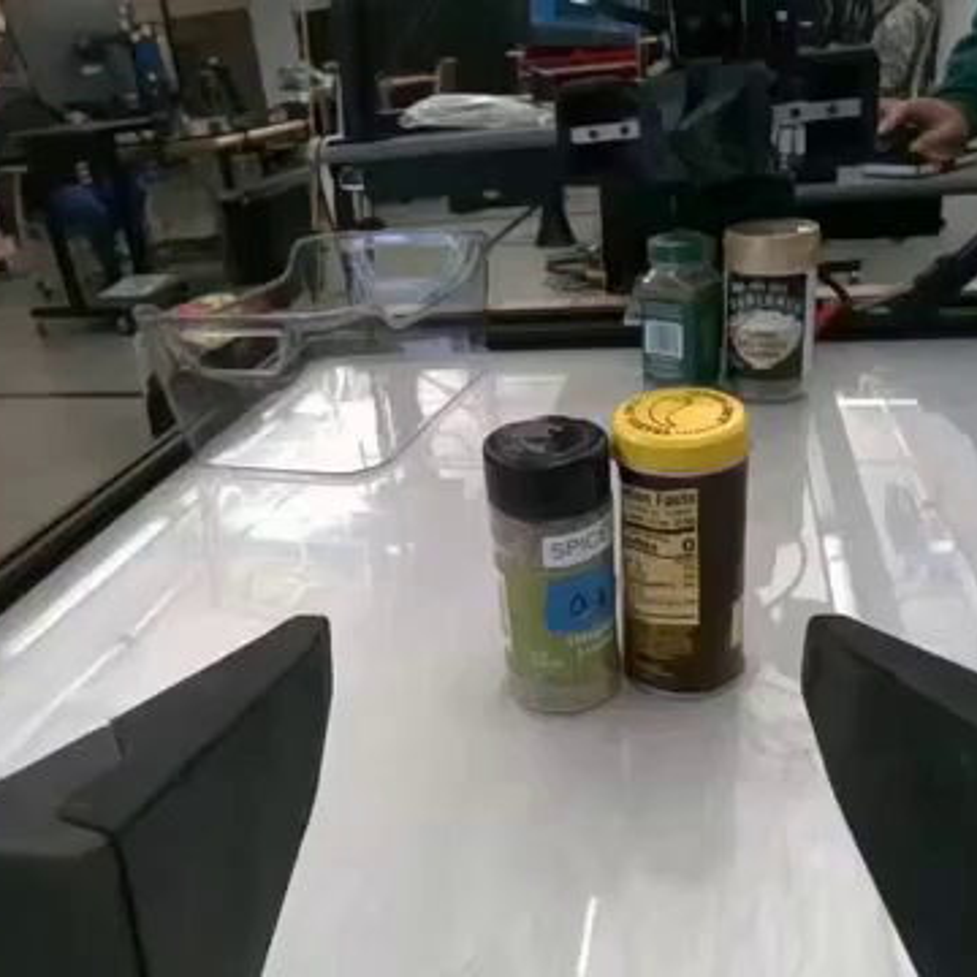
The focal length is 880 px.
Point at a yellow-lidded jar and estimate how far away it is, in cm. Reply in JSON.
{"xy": [679, 430], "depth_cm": 29.8}
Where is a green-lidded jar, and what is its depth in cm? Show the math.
Position in the image: (679, 289)
Edges: (630, 309), (720, 309)
Apparent size = 720 - 630 = 90 px
Actual size ≈ 6.2 cm
Distance = focal length · actual size / apparent size = 880 · 6.2 / 90 = 60.6 cm
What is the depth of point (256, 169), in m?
5.257
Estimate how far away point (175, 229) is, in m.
5.258
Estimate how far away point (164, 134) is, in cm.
457.9
